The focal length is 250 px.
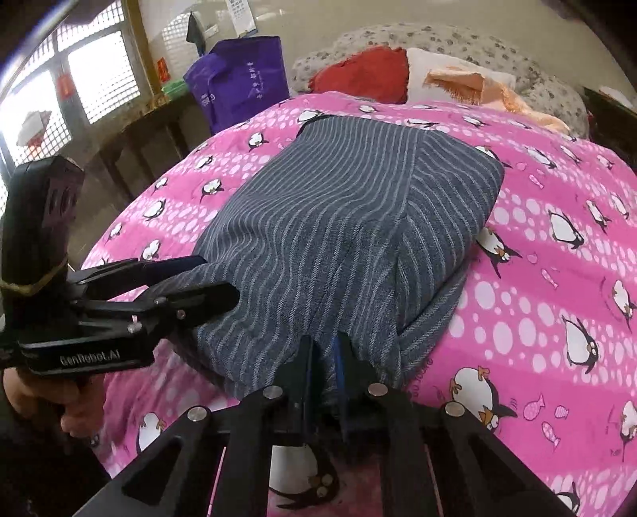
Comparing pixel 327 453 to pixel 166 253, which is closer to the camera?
pixel 327 453

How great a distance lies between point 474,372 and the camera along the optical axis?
0.409 feet

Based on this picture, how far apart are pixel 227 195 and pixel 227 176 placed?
59mm

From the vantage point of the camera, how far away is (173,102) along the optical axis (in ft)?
4.116

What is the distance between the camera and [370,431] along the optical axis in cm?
6.3

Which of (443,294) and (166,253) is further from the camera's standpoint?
(166,253)

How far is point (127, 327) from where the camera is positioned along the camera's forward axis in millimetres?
79

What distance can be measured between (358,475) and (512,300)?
0.532 feet

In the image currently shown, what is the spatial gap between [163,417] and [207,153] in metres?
0.488

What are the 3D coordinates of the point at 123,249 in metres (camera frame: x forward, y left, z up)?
(0.296, 0.312, 0.051)

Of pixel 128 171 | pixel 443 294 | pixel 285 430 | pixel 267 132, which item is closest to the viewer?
pixel 285 430

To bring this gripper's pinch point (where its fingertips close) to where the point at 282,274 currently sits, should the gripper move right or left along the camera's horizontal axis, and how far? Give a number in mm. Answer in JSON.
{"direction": "left", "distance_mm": 22}

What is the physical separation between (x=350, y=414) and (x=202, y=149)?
58.4 cm

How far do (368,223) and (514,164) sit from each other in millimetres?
255

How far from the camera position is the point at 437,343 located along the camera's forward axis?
0.140 metres

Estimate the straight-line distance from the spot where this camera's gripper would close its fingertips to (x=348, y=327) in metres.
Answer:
0.021

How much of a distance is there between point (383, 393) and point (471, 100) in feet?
2.743

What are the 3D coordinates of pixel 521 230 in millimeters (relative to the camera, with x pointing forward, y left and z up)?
(181, -202, 51)

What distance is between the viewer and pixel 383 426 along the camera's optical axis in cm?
6.3

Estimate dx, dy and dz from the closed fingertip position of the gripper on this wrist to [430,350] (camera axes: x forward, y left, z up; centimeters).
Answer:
(0.0, -6.3, -0.4)

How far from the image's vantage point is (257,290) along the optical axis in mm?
136

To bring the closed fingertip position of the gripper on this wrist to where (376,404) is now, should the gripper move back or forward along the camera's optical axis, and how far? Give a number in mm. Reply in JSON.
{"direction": "back", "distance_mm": 58}

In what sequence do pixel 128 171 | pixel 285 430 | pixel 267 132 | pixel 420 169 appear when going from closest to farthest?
pixel 285 430 → pixel 420 169 → pixel 267 132 → pixel 128 171

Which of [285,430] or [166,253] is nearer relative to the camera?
[285,430]

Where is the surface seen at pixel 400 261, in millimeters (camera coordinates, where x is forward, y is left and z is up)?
(119, -40, 10)

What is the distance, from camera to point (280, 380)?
0.088m

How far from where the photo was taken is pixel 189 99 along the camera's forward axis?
133.6 centimetres
